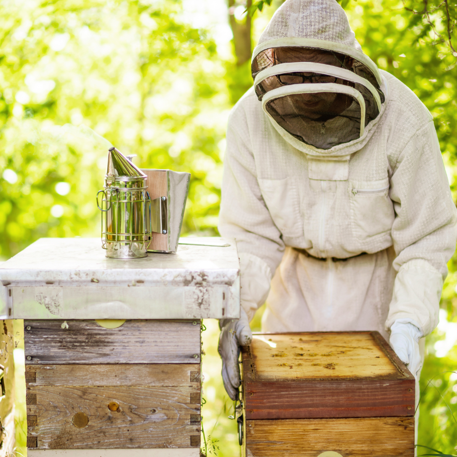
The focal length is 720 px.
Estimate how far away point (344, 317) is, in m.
2.265
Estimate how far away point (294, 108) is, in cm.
195.0
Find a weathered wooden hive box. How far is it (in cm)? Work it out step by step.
Pixel: (113, 384)
Endpoints: (26, 385), (199, 384)
Apparent size = sqrt((199 - 26)^2 + (385 - 384)^2) = 173 px
Physical size: about 39.0 cm
Distance from the camera = focal length * physical size / apparent size = 720 * 39.0 / 173 = 162.3 cm
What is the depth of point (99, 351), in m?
1.627
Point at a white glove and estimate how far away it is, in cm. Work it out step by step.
Pixel: (232, 349)
Endpoints: (228, 395), (241, 308)
Apparent size = sqrt((241 - 228)^2 + (395 - 308)^2) = 88 px
Physical size: about 23.5 cm
Distance from the camera = focal length * physical size / apparent size = 720 * 23.5 / 88 = 192.3 cm
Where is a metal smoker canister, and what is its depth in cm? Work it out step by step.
Pixel: (124, 209)
Endpoints: (115, 148), (128, 257)
Apparent size = sqrt((128 - 115)^2 + (257 - 148)^2) = 110 px
Physical size: about 26.1 cm
Distance from the camera = focal length * physical size / apparent size = 720 * 26.1 / 110 = 170.8 cm
